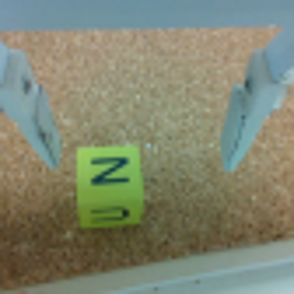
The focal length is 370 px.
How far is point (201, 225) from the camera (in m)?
0.223
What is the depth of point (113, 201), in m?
0.196
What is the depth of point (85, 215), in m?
0.201
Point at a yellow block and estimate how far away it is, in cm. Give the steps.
Pixel: (110, 190)
Edges: (110, 148), (110, 225)
Size in the image = 225 - 148 = 77 px
True size ≈ 4.4 cm
Distance from the camera = focal length * true size / size in the image = 370 * 4.4 / 77 = 21.1 cm
